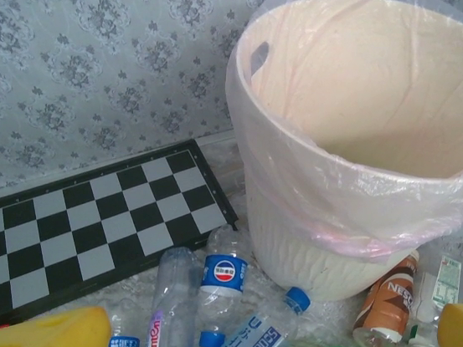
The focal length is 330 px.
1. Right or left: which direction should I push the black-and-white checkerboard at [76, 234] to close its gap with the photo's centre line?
Right.
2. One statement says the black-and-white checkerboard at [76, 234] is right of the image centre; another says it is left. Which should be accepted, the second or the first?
The second.
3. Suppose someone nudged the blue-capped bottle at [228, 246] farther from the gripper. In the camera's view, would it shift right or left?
Left.
